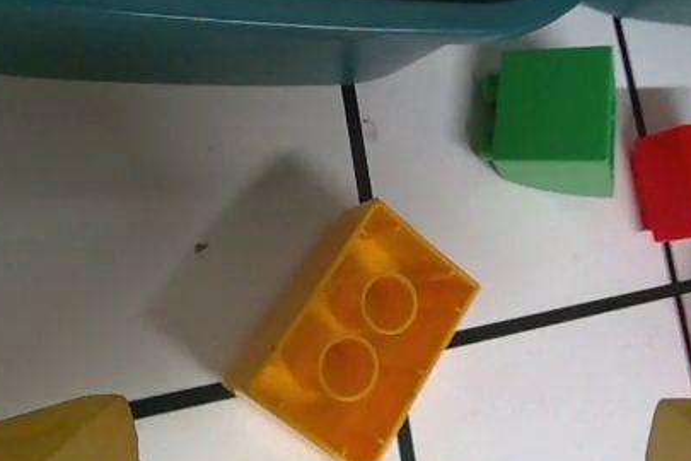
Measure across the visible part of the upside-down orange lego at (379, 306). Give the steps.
True span ≈ 4.7 cm
Edges: (295, 429), (425, 240)
Apparent span = √((425 − 295)² + (429 − 240)²) = 229 px
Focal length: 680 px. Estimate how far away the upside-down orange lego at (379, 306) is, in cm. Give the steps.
Depth = focal length × true span ÷ apparent span = 680 × 4.7 ÷ 229 = 14.0 cm
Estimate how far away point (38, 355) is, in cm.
13.2
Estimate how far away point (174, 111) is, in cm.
15.3
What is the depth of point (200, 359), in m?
0.145
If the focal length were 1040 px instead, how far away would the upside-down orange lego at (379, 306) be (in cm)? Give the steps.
Depth = focal length × true span ÷ apparent span = 1040 × 4.7 ÷ 229 = 21.3 cm
